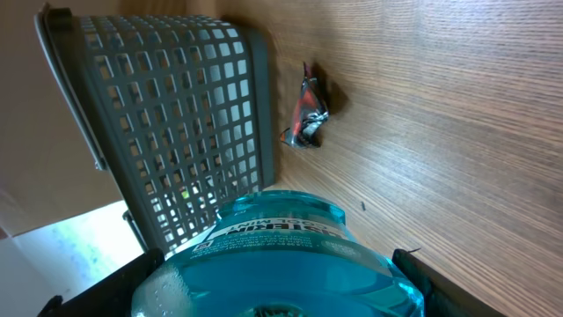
Say whether the point at x=297, y=271 sits closer to the lens than the point at x=85, y=99 does. Format: JSON
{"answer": true}
Identify whichever of the point at x=365, y=260 and the point at x=477, y=150 lies farther from the camera. Format: JSON
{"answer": "point at x=477, y=150"}
The point at x=524, y=278 vs the point at x=193, y=61: is the first one farther from the camera? Format: JSON
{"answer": false}
What is the depth value of the point at x=533, y=150? [inches] Format: JSON
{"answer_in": 8}
